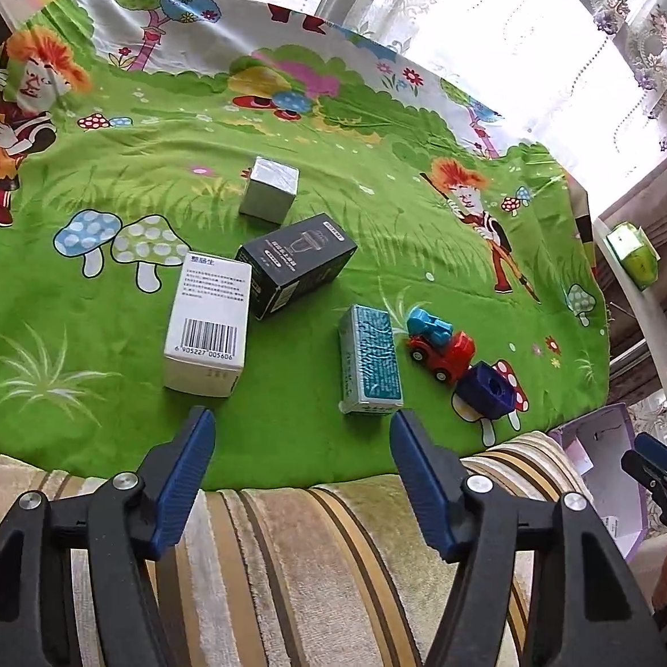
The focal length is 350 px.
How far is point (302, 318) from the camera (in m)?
0.249
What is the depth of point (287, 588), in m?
0.100
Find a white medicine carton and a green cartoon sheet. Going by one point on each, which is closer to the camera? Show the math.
White medicine carton: pixel (207, 326), depth: about 17.2 cm
Green cartoon sheet: pixel (125, 115), depth: about 30.8 cm
Compare the depths: 17.2 < 30.8
Closer: white medicine carton
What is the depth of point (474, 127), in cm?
54.8
